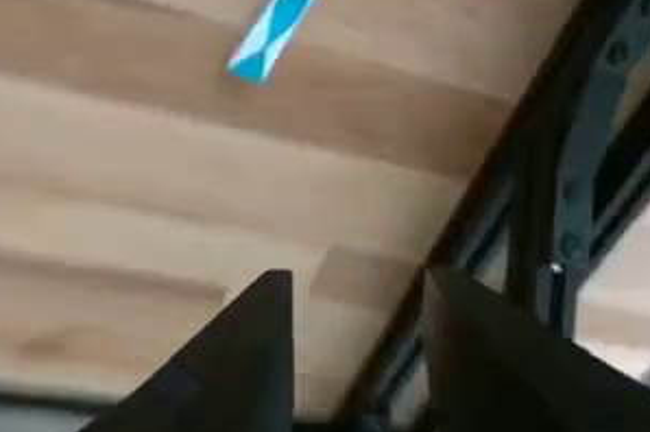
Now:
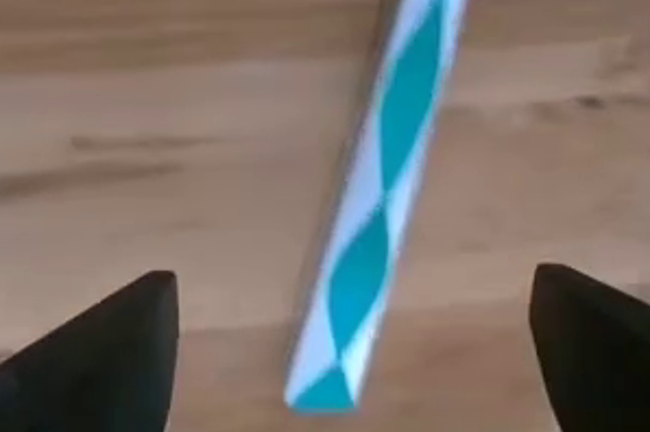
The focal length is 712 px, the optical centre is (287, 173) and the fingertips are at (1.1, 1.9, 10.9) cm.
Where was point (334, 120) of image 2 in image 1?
out of view
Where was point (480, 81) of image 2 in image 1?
out of view
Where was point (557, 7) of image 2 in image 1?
out of view
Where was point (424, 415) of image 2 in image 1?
[292, 116]
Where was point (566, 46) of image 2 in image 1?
out of view
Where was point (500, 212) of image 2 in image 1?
[365, 5]
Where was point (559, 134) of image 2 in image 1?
out of view
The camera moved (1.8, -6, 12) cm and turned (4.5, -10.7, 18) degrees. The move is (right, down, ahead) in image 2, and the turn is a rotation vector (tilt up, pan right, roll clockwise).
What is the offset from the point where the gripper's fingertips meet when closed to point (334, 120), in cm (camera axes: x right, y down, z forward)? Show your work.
Match in image 1: out of view, so can't triangulate
Depth ≈ 11.4 cm
Right of the camera = (x - centre x) × depth / focal length = (334 - 287) × 11.4 / 712 = 0.8 cm
Down from the camera = (y - centre y) × depth / focal length = (120 - 173) × 11.4 / 712 = -0.8 cm
From the fingertips = (right, down, depth) - fingertips = (0.8, -0.8, 11.4) - (1.1, 1.9, 10.9) = (-0.3, -2.7, 0.5) cm
If I closed now, would that point be between the fingertips? no
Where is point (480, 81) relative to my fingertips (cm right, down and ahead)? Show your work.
Match in image 1: out of view, so can't triangulate
Depth ≈ 11.3 cm
Right of the camera = (x - centre x) × depth / focal length = (480 - 287) × 11.3 / 712 = 3.1 cm
Down from the camera = (y - centre y) × depth / focal length = (81 - 173) × 11.3 / 712 = -1.5 cm
From the fingertips = (right, down, depth) - fingertips = (3.1, -1.5, 11.3) - (1.1, 1.9, 10.9) = (2.0, -3.4, 0.4) cm
If I closed now, would that point be between the fingertips? no
